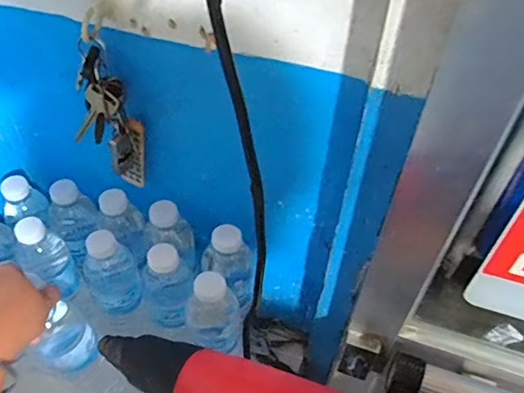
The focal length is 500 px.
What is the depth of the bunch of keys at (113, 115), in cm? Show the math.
Endpoints: (89, 37), (142, 186)
Physical size ≈ 15.2 cm
Size in the image = √((142 - 89)² + (186 - 37)²) = 158 px
Depth = focal length · physical size / size in the image = 500 · 15.2 / 158 = 48.1 cm
